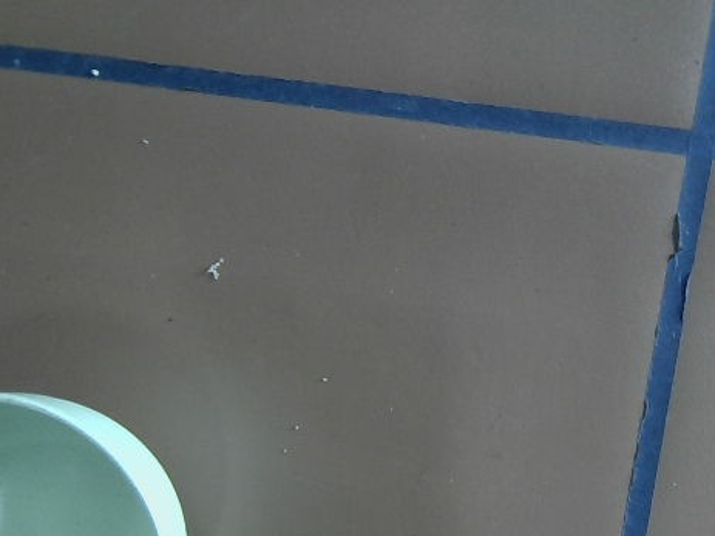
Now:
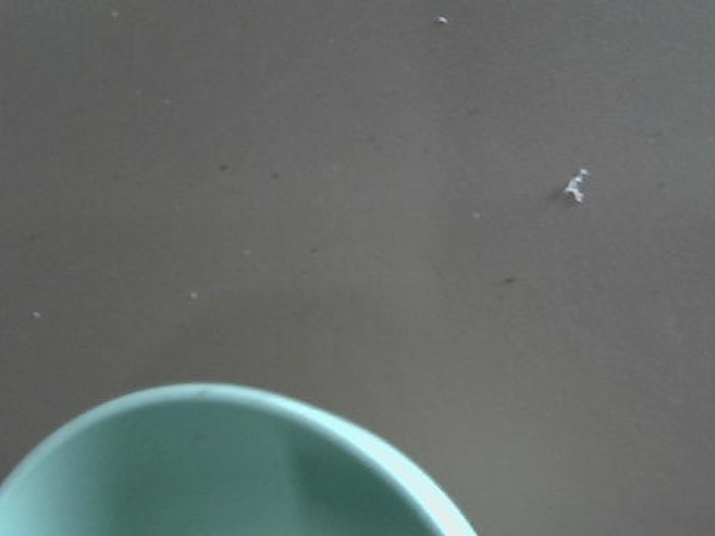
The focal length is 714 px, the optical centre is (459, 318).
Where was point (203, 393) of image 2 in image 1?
out of view
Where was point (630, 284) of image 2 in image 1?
[241, 334]
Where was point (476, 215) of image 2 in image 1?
[154, 275]
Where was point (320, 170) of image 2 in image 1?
[56, 225]
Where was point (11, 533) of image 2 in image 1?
out of view
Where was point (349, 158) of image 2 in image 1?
[76, 221]
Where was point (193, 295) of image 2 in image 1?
out of view
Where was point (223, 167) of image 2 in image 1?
out of view
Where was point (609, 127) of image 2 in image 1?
[240, 235]
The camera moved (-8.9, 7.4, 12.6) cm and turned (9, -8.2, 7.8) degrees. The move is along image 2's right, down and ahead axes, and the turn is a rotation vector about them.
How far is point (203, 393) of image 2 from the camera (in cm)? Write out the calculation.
Match in image 1: out of view, so can't triangulate
Estimated depth ≈ 17.9 cm
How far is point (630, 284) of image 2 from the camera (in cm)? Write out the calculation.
Match in image 1: (241, 334)
Lens distortion: small
With the camera's turn undone = (241, 334) rotated by (-9, 8.2, -7.8) degrees = (357, 467)
Parallax in x = 357 - 630 = -273 px
Pixels from centre = 357 - 459 = -102 px
Depth = (focal length × move right - pixels from centre × move ahead) / parallax = (714 × (-8.9) - (-102) × 12.6) / (-273) = (-6354.6 - (-1285.2)) / (-273) = -5069.4 / (-273) = 18.6 cm
